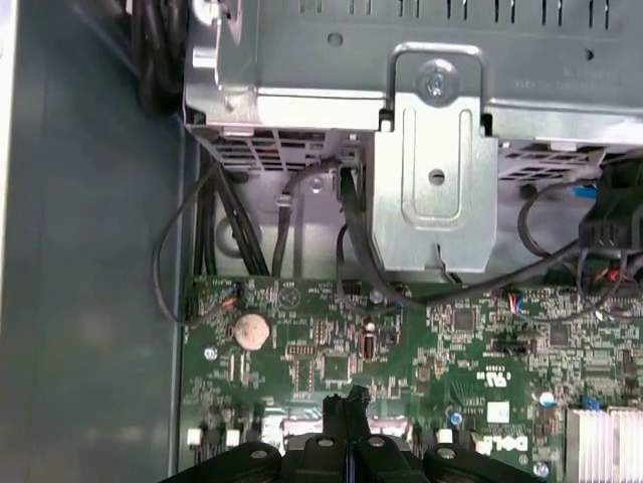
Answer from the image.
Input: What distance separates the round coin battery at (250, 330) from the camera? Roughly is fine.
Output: 22 cm
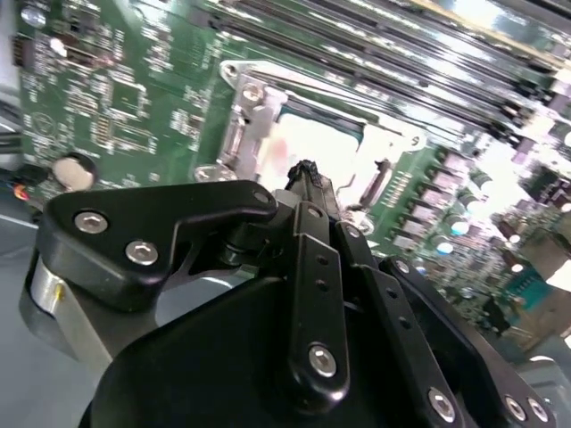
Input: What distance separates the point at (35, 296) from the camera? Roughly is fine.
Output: 8 cm
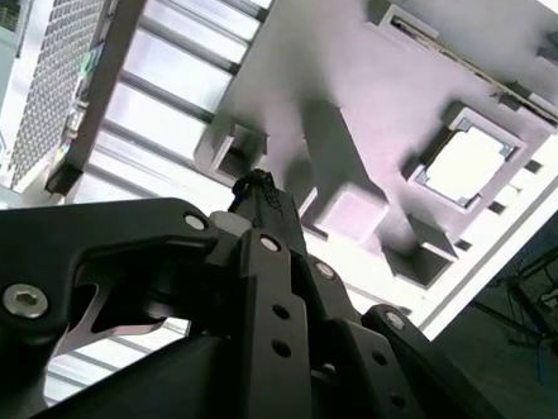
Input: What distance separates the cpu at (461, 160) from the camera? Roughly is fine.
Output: 37 cm
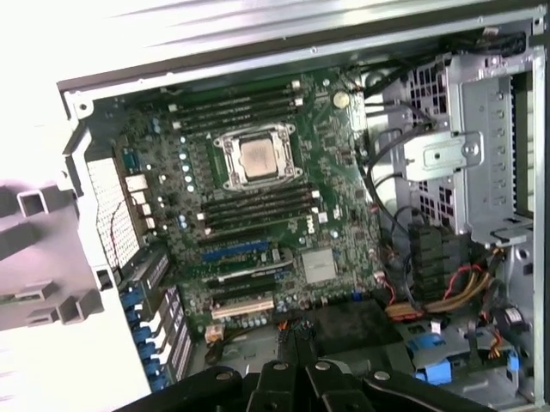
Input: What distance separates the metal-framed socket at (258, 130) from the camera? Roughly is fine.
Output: 42 cm
